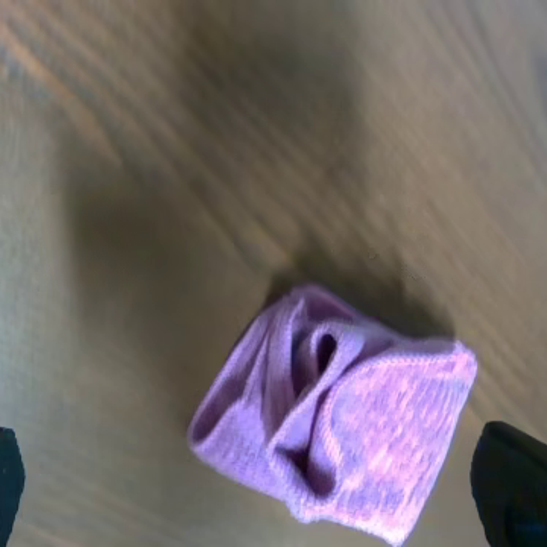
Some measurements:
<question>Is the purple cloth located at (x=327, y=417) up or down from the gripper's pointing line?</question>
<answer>down</answer>
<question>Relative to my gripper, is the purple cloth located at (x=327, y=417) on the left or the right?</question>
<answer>right</answer>
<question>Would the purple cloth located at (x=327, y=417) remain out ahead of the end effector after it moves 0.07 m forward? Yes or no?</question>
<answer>yes</answer>
